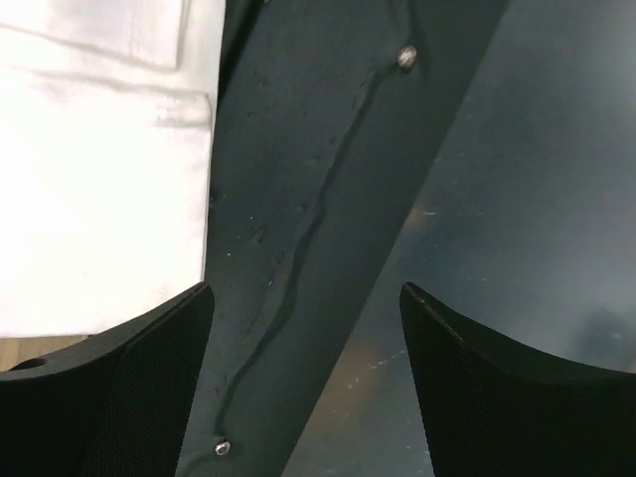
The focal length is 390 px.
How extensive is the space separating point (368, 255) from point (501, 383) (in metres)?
0.164

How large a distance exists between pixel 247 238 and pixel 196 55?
8.8 centimetres

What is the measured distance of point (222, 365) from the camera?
216 millimetres

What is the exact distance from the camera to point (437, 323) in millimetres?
105

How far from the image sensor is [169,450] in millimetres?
109

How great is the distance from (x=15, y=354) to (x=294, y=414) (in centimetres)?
15.2

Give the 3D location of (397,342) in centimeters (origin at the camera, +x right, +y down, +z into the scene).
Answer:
(5.1, 6.6, 25.8)

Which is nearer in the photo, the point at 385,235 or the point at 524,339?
the point at 385,235

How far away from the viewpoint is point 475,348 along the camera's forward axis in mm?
85

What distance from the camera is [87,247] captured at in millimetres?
172

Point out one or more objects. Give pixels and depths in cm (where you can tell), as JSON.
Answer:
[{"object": "black rail", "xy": [318, 199], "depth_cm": 21.1}, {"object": "thin wire", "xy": [298, 258]}]

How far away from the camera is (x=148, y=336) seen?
97mm

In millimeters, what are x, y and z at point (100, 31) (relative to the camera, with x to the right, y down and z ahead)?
(-89, -86, 156)

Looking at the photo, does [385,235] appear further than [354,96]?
Yes

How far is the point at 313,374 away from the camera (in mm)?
241

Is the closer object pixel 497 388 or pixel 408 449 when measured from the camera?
pixel 497 388

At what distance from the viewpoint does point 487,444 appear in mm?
74

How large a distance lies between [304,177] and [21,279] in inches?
5.39
